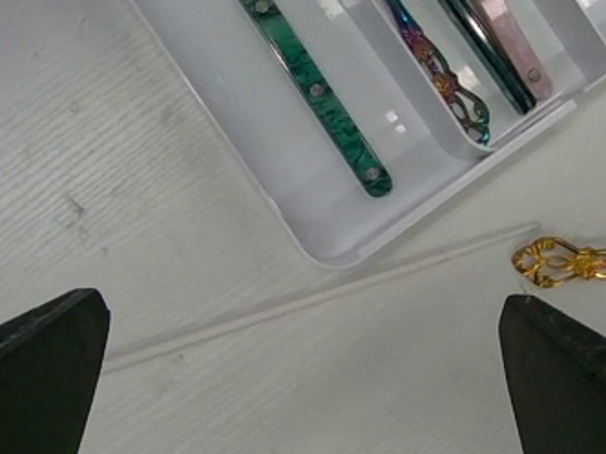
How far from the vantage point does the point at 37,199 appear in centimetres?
32.9

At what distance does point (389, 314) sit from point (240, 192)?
3.59 inches

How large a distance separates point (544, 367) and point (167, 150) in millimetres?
243

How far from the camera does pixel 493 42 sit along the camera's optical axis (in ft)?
1.08

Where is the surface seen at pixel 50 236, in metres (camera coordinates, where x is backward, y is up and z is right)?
(-0.329, -0.004, -0.115)

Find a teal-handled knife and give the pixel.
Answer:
(314, 104)

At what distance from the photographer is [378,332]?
0.34 metres

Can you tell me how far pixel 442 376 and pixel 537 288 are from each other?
0.06 m

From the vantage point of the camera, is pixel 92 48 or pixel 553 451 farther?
pixel 92 48

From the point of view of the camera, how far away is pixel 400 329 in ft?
1.11

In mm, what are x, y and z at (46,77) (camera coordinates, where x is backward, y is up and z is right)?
(-329, 68, -117)

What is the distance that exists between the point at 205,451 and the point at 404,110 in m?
0.18

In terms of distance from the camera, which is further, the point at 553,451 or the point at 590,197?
the point at 590,197

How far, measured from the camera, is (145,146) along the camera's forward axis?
33.2 cm

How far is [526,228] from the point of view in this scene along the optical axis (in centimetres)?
34.3

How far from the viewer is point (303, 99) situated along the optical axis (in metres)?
0.33

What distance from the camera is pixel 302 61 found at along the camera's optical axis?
328mm
